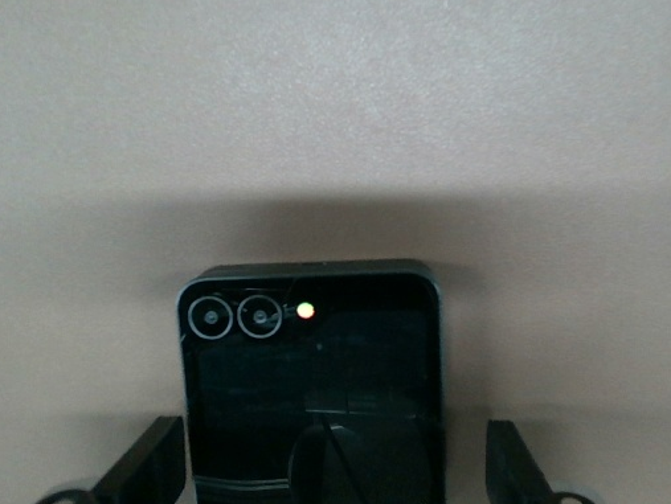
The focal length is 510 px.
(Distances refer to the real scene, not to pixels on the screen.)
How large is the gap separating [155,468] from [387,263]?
0.263 feet

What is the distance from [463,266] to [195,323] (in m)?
0.075

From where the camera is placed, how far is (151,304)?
15.6 cm

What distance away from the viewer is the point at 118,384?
0.529ft

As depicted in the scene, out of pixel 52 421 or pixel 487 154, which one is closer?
pixel 487 154

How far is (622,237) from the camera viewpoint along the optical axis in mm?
141

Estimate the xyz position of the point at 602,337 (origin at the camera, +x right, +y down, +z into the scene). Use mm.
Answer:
(79, 25, 147)

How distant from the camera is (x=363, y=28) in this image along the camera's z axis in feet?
0.446

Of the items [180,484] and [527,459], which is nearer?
[527,459]

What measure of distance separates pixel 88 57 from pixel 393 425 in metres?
0.130

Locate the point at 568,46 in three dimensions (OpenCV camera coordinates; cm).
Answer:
(6.3, -5.5, 13.2)

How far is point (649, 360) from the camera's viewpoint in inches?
5.79

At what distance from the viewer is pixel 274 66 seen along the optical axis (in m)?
0.140

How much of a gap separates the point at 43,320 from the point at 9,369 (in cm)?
2.0

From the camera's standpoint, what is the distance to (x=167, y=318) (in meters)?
0.156

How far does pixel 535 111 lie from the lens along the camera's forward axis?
0.136 metres
